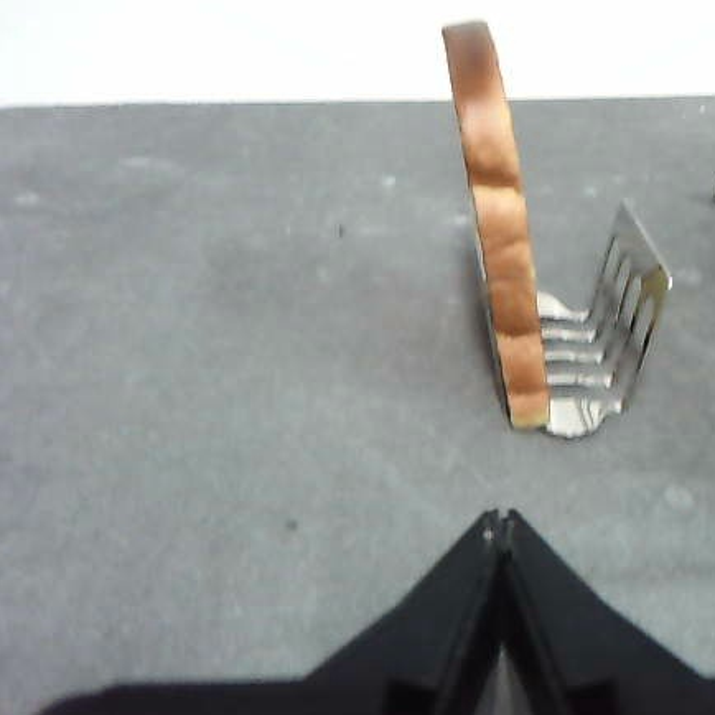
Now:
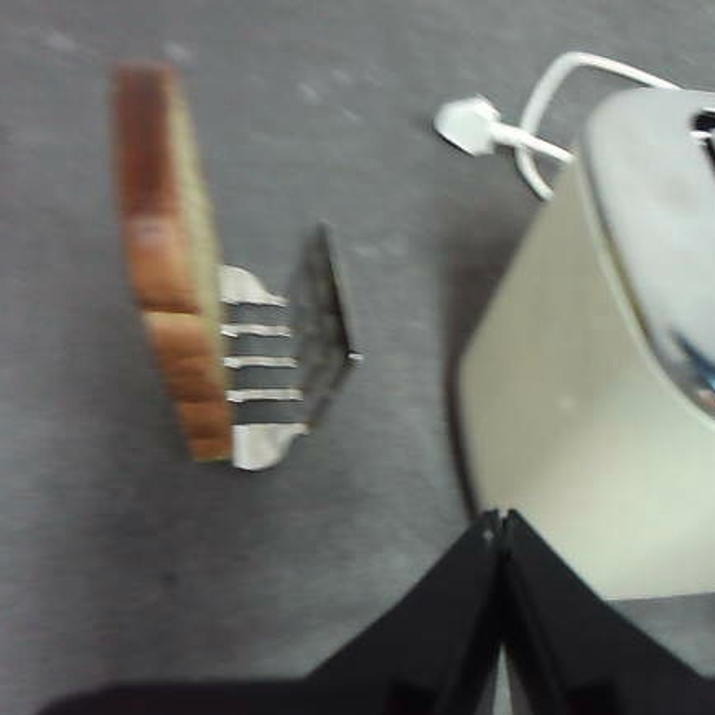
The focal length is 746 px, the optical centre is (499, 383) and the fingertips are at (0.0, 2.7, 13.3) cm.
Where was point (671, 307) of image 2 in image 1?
out of view
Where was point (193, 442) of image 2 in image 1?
[512, 399]
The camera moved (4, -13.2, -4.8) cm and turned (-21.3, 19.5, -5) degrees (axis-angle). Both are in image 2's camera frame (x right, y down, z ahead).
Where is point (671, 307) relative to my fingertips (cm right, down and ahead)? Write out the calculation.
In image 1: out of view, so can't triangulate
Estimated depth ≈ 21.7 cm
Right of the camera = (x − centre x) × depth ÷ focal length = (671 − 499) × 21.7 ÷ 746 = 5.0 cm
Down from the camera = (y − centre y) × depth ÷ focal length = (307 − 383) × 21.7 ÷ 746 = -2.2 cm
From the fingertips = (right, down, depth) − fingertips = (5.0, -2.2, 21.7) − (0.0, 2.7, 13.3) = (5.0, -4.9, 8.4) cm
Is that point where the fingertips would close? no
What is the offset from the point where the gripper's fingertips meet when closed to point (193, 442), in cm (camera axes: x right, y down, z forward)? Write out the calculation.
In image 1: (512, 399)
Lens distortion: small
Without the rotation = (512, 399) rotated by (21.3, -19.5, 5) degrees = (250, 89)
Disparity in y = 89 − 442 = -353 px
Pixels from centre = 89 − 383 = -294 px
Depth = (focal length × move down − pixels from centre × move ahead) ÷ disparity = (746 × (-13.2) − (-294) × (-4.8)) ÷ (-353) = (-9847.2 − 1411.2) ÷ (-353) = -11258.4 ÷ (-353) = 31.9 cm
Right of the camera = (x − centre x) × depth ÷ focal length = (193 − 499) × 31.9 ÷ 746 = -13.1 cm
Down from the camera = (y − centre y) × depth ÷ focal length = (442 − 383) × 31.9 ÷ 746 = 2.5 cm
From the fingertips = (right, down, depth) − fingertips = (-13.1, 2.5, 31.9) − (0.0, 2.7, 13.3) = (-13.1, -0.2, 18.6) cm
Is that point where the fingertips would close? no
